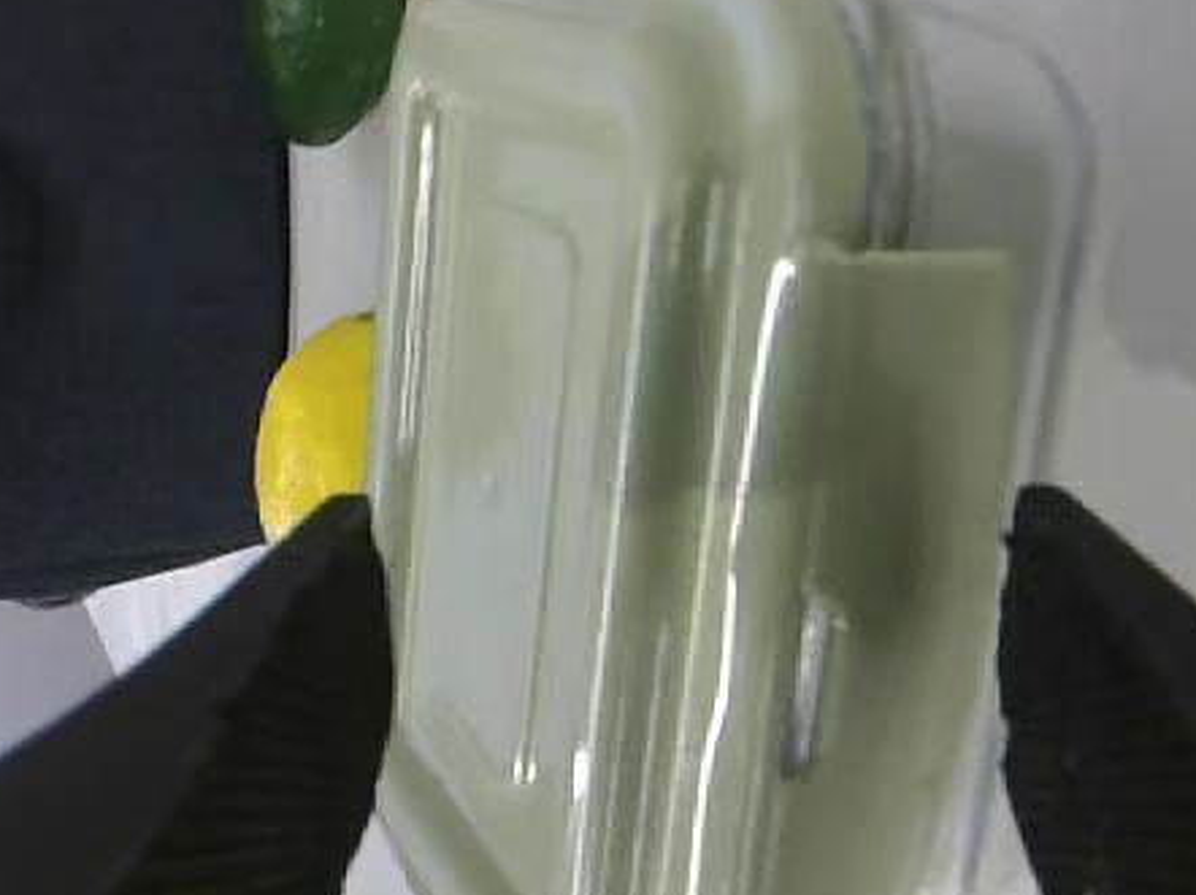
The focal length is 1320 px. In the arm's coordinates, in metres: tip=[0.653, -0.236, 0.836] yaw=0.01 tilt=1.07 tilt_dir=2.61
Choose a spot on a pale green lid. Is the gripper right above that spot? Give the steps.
Pale green lid: pixel (642, 463)
Where the gripper would land: (697, 580)
Gap right in the image ≈ -0.005 m
Gap up in the image ≈ 0.010 m
Image right, in the arm's axes = (cos(yaw), sin(yaw)) = (cos(0.01), sin(0.01)) = (1.000, 0.010)
Image up, in the arm's axes = (-sin(yaw), cos(yaw)) = (-0.010, 1.000)
Move = gap right · image right + gap up · image up = -0.005 · (1.000, 0.010) + 0.010 · (-0.010, 1.000) = (-0.005, 0.010) m
Target = tip + move = (0.653, -0.236) + (-0.005, 0.010) = (0.648, -0.226) m
Length of the move = √((-0.005)² + 0.010²) = 0.011 m
Lined up (within 0.02 m)? 0.011 < 0.02, so yes
